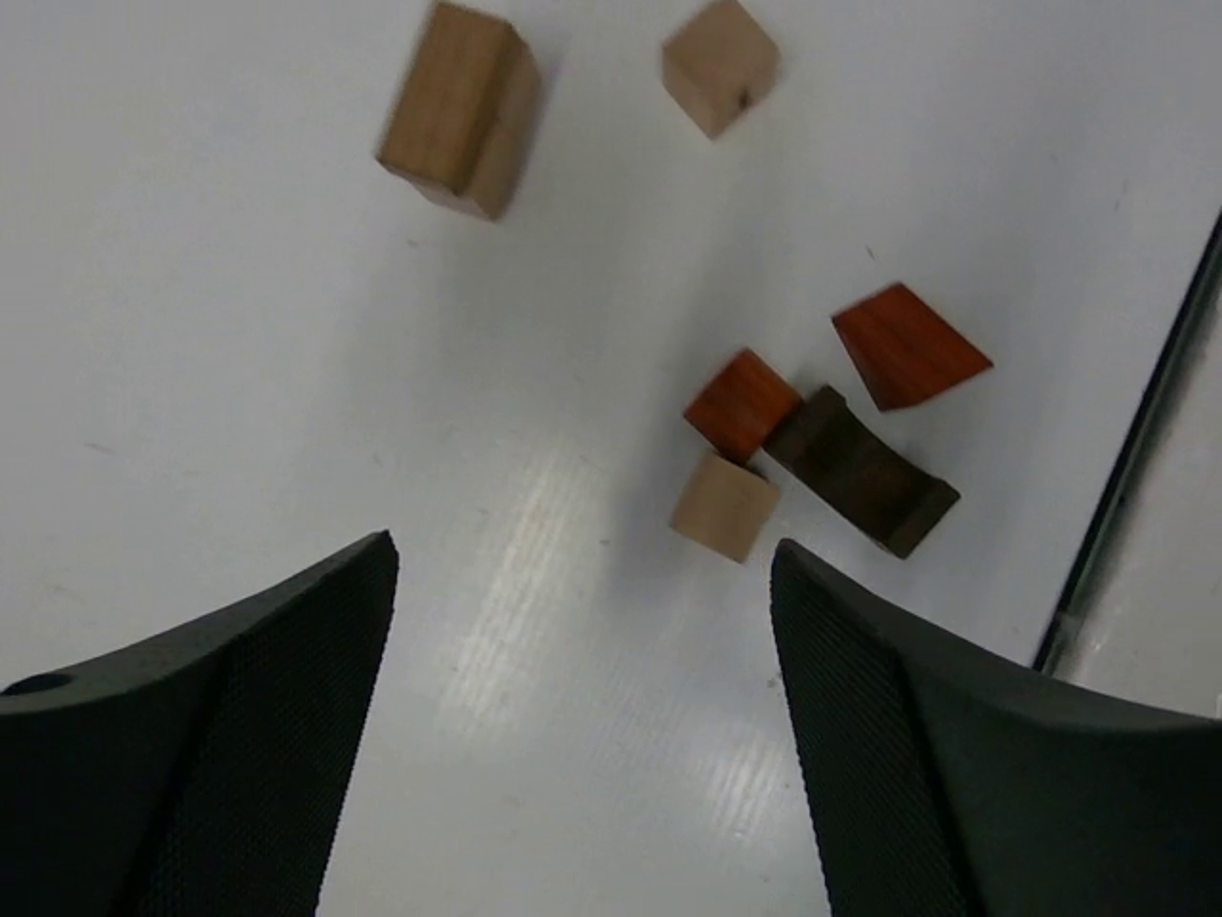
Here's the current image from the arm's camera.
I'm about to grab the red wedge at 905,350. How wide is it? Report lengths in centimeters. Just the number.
3.4
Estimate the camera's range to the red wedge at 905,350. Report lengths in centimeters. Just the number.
25.5
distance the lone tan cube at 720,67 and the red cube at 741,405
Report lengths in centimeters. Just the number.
11.7
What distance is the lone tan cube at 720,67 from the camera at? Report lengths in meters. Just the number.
0.257
